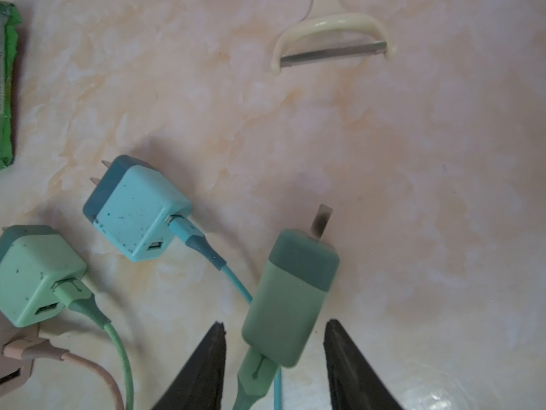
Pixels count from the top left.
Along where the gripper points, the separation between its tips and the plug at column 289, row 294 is 0.5 cm.
